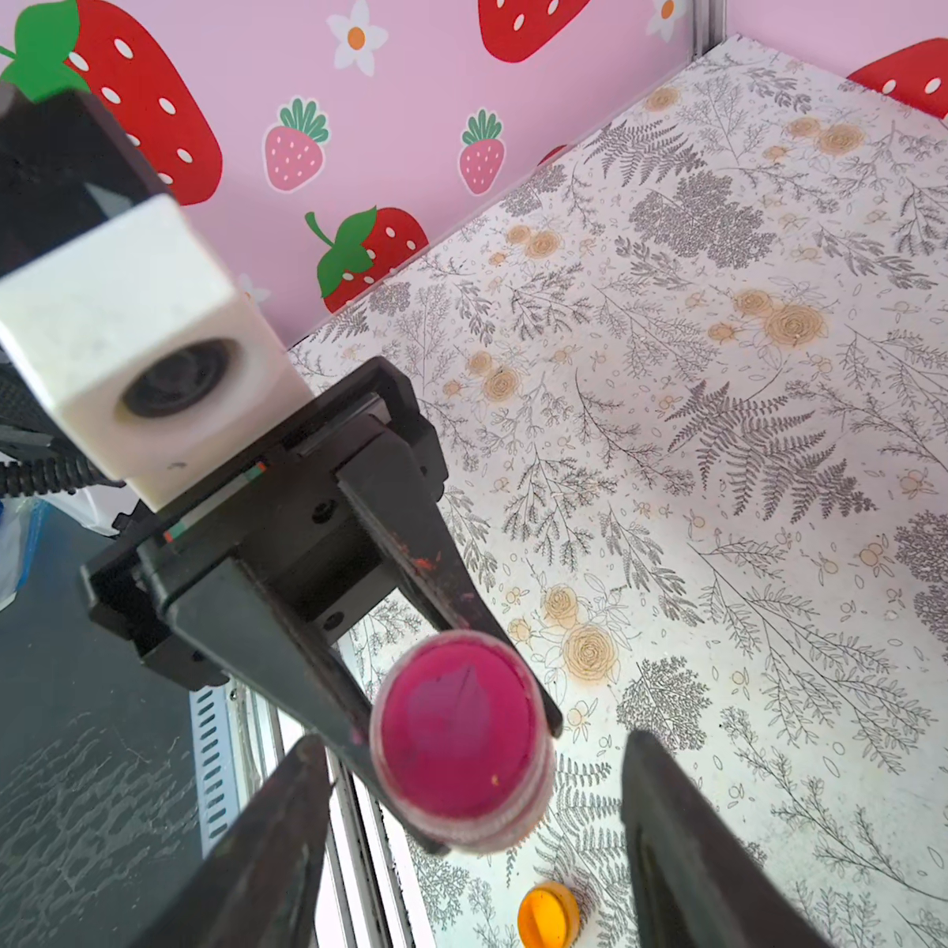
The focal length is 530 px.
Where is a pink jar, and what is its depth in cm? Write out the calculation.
Position in the image: (460, 742)
Edge pixels: (375, 765), (545, 723)
Apparent size = sqrt((545 - 375)**2 + (765 - 723)**2) = 175 px
Actual size ~ 3.1 cm
Distance from the camera = focal length * actual size / apparent size = 530 * 3.1 / 175 = 9.4 cm
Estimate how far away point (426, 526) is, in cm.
13.1
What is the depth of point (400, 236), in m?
0.73
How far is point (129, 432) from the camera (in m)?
0.08
